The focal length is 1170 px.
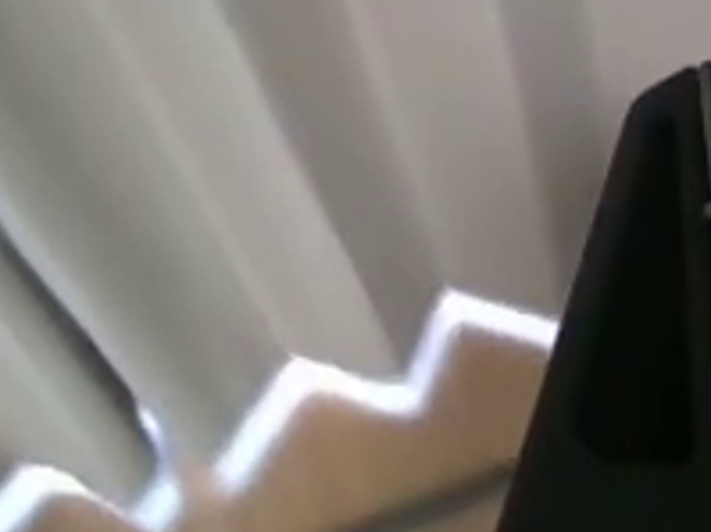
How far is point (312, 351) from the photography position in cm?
116.4

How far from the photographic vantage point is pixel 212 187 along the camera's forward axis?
0.975m

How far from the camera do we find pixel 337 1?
2.869 ft

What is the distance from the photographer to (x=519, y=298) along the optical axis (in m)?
1.149

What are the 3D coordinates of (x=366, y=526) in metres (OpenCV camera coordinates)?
(0.015, 0.235, 1.128)

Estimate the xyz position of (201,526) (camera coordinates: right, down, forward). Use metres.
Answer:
(-0.132, 0.236, 1.175)

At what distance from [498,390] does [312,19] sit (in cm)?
46.5

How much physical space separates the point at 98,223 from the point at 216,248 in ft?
0.407

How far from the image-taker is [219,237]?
103.7 centimetres

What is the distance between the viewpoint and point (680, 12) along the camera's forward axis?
922 millimetres

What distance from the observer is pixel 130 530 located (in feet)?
3.911

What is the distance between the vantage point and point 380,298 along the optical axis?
42.64 inches

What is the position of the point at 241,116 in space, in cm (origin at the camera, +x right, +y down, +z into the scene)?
(-7.8, -11.0, 88.3)

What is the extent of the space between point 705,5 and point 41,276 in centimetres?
54.9

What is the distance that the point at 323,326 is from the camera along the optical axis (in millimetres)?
1120
